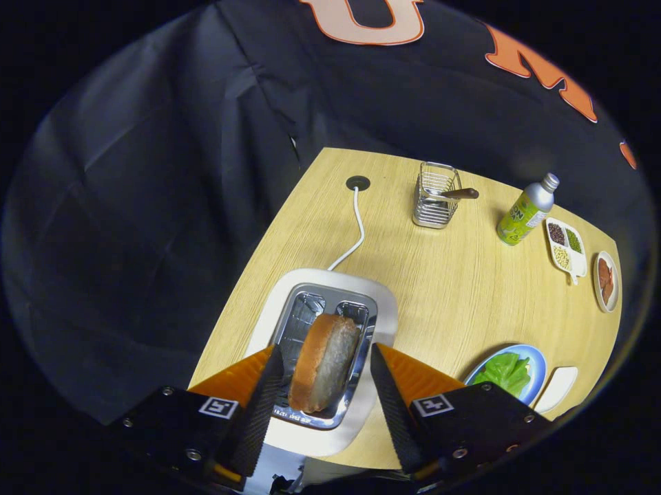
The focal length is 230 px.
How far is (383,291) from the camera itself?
0.650ft

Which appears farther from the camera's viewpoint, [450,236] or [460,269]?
[450,236]

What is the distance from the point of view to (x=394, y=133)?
2.075ft

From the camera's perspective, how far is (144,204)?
448mm

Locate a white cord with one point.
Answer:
(361, 227)

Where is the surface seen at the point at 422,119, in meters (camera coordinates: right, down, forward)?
(0.270, -0.434, 0.524)

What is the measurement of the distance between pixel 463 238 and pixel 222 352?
1.687 feet

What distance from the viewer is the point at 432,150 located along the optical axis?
0.606 meters

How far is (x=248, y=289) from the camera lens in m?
0.390

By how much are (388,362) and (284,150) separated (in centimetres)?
87.2

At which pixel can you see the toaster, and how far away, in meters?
[324, 357], 0.129 meters

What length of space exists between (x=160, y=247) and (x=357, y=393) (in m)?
0.654

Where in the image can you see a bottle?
(526, 212)

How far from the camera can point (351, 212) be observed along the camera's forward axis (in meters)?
0.465

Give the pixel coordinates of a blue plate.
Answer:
(538, 357)

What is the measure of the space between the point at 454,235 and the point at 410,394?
1.316 feet

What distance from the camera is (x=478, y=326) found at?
0.975 ft

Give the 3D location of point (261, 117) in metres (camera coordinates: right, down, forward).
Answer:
(-0.237, -0.522, 0.638)

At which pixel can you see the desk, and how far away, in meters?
(452, 289), 0.343 meters

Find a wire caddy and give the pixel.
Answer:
(434, 196)

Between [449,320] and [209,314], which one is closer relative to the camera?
[449,320]

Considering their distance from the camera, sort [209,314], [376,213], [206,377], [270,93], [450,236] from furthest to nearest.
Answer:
[209,314], [270,93], [376,213], [450,236], [206,377]

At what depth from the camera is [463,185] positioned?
1.531 feet
